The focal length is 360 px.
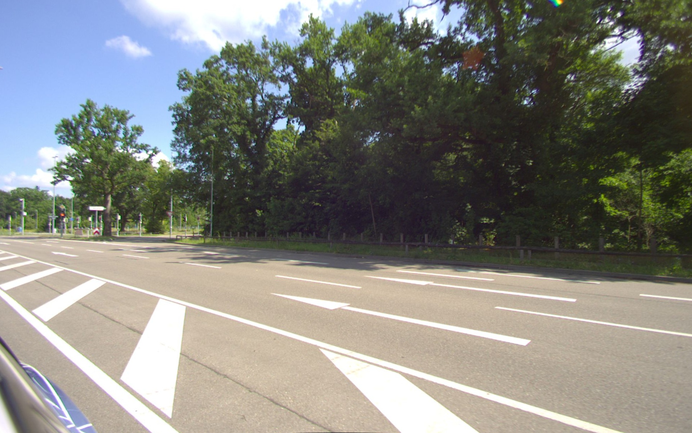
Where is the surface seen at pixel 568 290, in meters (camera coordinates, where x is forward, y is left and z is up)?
(7.78, -4.94, -1.57)

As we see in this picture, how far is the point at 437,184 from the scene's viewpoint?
962 inches

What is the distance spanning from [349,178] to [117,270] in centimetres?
1616

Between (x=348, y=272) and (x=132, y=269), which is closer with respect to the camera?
(x=348, y=272)

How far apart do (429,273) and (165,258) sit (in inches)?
480

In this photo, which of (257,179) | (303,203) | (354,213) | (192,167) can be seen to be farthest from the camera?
(192,167)

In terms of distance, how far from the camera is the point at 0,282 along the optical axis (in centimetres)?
1005

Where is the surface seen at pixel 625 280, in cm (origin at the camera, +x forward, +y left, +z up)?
(976, -774, -172)

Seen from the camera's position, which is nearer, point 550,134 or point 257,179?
point 550,134

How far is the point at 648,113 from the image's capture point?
45.7ft

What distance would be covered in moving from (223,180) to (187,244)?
9.12 m

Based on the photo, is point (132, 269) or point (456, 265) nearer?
point (132, 269)

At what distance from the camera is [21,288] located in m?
8.99

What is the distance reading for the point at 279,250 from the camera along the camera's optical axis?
2151 centimetres

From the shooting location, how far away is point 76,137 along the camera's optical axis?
44.4 m

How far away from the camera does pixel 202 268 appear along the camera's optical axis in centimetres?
1246

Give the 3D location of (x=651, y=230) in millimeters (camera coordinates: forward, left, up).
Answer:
(23058, -19932, -951)

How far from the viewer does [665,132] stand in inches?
538

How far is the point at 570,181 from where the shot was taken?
64.8ft

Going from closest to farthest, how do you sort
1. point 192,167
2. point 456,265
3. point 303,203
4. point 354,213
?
point 456,265 → point 354,213 → point 303,203 → point 192,167

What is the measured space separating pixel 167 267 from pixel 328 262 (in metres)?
5.91

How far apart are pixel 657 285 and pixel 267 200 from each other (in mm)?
30745

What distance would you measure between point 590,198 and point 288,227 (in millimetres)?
20519
